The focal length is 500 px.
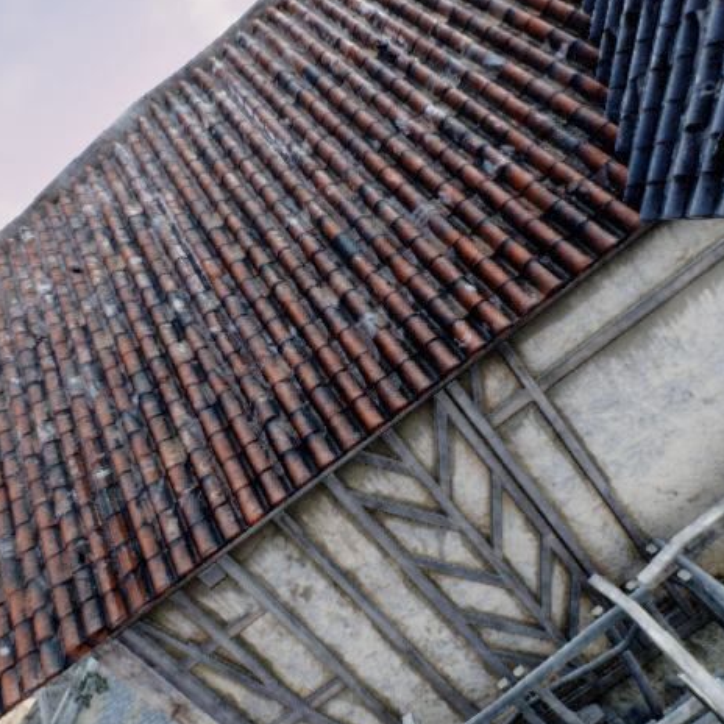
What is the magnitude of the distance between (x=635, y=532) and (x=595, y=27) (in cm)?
344

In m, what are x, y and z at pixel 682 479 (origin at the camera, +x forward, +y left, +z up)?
(3.57, -2.22, -0.82)

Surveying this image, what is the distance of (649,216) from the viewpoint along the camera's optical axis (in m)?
2.81

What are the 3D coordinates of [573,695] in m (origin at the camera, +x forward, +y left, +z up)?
(3.92, -1.62, -2.57)

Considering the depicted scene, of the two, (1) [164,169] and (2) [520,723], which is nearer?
(2) [520,723]

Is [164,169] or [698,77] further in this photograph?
[164,169]

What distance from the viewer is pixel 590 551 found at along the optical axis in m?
3.63

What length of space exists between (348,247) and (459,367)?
1168mm

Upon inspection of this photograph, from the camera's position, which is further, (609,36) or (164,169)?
(164,169)

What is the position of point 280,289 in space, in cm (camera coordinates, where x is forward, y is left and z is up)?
(355, 60, 52)

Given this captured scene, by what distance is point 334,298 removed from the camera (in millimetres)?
3433

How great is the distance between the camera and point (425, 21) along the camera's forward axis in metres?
4.08

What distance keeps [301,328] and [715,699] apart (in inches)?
119

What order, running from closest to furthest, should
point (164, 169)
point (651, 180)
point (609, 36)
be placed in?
point (651, 180), point (609, 36), point (164, 169)

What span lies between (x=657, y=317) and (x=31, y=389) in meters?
4.77

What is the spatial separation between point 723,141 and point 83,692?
39.7ft

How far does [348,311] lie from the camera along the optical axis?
11.0ft

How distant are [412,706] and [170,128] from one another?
213 inches

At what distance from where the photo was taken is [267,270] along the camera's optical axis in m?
3.65

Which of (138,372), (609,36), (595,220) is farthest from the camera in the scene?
(138,372)

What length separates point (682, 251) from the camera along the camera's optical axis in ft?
10.3

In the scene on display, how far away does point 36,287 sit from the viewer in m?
4.70

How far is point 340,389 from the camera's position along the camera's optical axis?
314 centimetres
